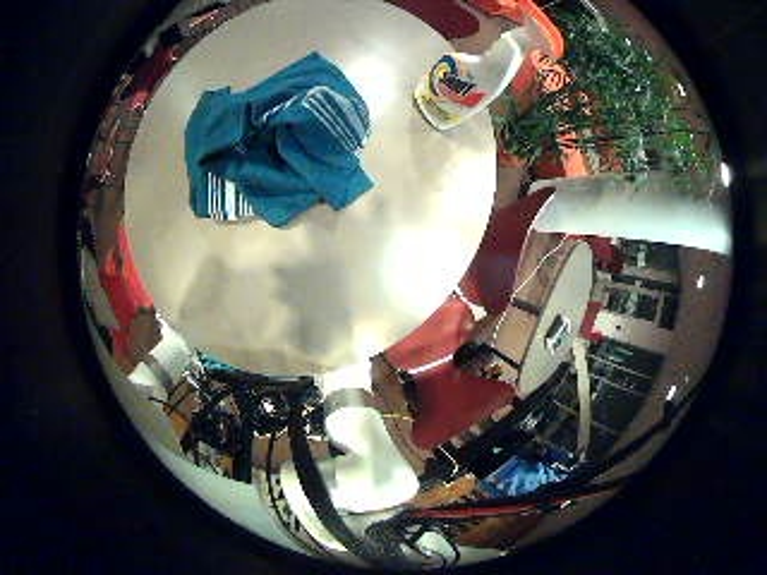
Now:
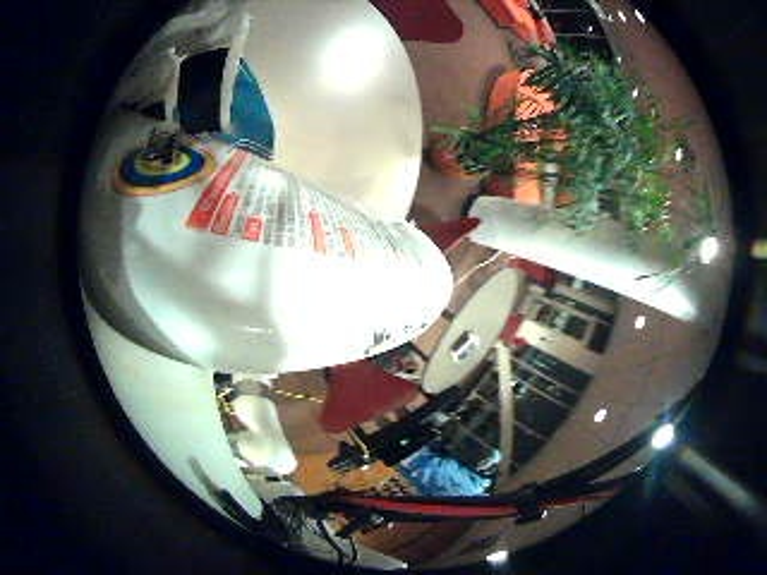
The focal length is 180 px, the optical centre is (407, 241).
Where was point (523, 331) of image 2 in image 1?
[598, 324]
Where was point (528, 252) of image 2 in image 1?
[593, 225]
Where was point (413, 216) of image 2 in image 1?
hidden
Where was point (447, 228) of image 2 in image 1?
[523, 204]
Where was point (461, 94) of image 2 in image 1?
hidden
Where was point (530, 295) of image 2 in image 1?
[600, 283]
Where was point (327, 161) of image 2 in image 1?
[419, 133]
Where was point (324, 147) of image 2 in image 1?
[414, 121]
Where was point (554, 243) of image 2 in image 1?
[617, 209]
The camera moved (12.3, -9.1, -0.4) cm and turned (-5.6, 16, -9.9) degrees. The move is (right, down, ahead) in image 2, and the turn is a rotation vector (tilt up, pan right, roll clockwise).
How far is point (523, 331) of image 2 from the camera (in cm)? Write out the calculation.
Match in image 1: (598, 324)
Lens distortion: too large to triangulate
Depth ≈ 354.9 cm
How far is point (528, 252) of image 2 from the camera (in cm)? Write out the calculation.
Match in image 1: (593, 225)
Lens distortion: too large to triangulate
Depth ≈ 128.6 cm
